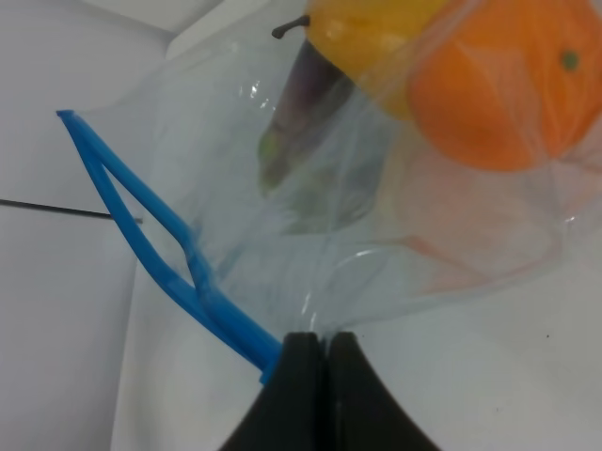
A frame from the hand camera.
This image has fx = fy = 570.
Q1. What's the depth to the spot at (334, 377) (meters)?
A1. 0.096 meters

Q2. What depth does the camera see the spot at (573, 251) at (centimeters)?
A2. 24.3 centimeters

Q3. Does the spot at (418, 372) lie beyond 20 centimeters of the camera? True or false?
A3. true

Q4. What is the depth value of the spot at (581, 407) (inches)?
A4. 9.2 inches

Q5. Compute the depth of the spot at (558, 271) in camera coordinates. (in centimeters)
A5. 24.8 centimeters

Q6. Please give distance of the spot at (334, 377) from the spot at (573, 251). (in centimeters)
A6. 18.3 centimeters

